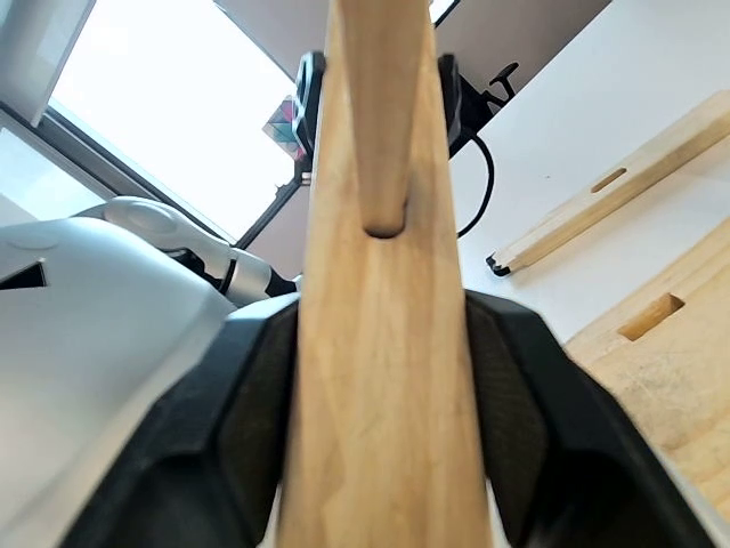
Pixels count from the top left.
Input: From the viewpoint of this shot, is the surface at <225, 262> under 90 centimeters away?
a) No
b) Yes
Output: b
Input: Which object has the greater depth, the surface at <710, 333> or the surface at <480, 428>?
a) the surface at <710, 333>
b) the surface at <480, 428>
Output: a
Input: Please estimate how far the surface at <710, 333> lies from the surface at <361, 476>.
a) 6.9 centimeters
b) 34.9 centimeters
c) 20.3 centimeters
d) 11.8 centimeters
Output: c
Input: Give the depth of the surface at <309, 332> relative to the camera.
a) 1.7 centimeters
b) 0.8 centimeters
c) 8.1 centimeters
d) 3.8 centimeters
Output: c
Input: I want to know how far the surface at <332, 118> is from the camera.
a) 10.9 centimeters
b) 1.3 centimeters
c) 5.4 centimeters
d) 2.7 centimeters
Output: a
Input: Which is nearer in depth, the surface at <361, 476> or the surface at <17, 506>?
a) the surface at <17, 506>
b) the surface at <361, 476>
Output: b
Input: I want to know how far the surface at <225, 262> is from the surface at <480, 428>.
a) 34.9 centimeters
b) 73.7 centimeters
Output: a
